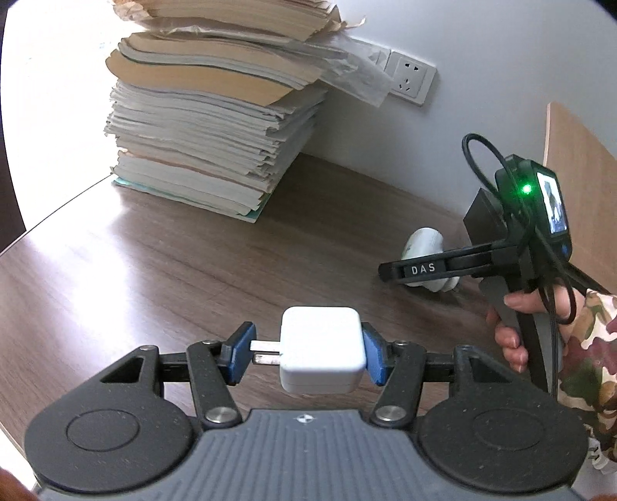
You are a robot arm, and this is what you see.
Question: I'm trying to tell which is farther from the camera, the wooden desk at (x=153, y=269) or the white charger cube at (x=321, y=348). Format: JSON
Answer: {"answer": "wooden desk"}

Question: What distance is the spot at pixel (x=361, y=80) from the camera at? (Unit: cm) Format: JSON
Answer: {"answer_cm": 20.0}

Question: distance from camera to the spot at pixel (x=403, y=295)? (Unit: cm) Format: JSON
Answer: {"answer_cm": 29.3}

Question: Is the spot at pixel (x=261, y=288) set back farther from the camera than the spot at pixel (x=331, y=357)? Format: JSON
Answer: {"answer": true}

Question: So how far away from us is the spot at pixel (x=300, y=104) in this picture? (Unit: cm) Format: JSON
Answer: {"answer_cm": 26.4}

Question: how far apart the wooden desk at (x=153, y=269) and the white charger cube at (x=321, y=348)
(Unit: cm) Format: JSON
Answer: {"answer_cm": 18.1}

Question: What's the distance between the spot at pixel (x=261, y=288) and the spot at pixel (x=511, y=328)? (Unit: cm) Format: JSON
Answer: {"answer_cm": 22.6}

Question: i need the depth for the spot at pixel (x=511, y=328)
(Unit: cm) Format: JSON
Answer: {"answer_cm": 19.9}

